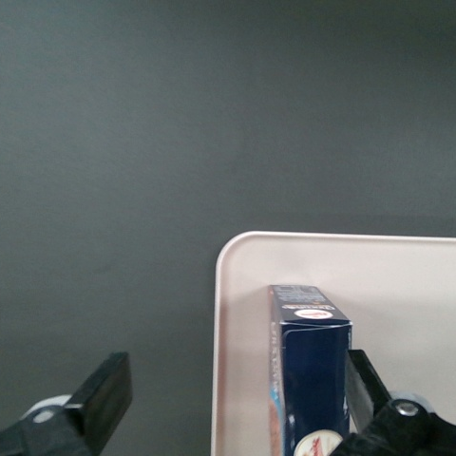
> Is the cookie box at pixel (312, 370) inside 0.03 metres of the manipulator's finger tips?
no
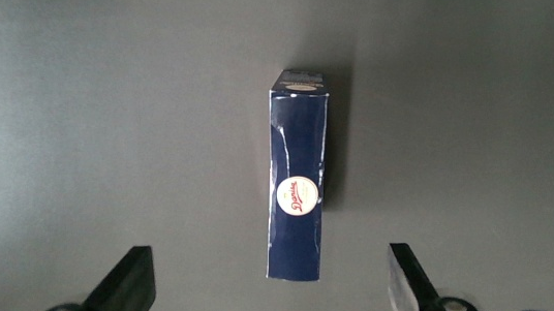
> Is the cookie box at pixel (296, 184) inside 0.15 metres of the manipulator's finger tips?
yes
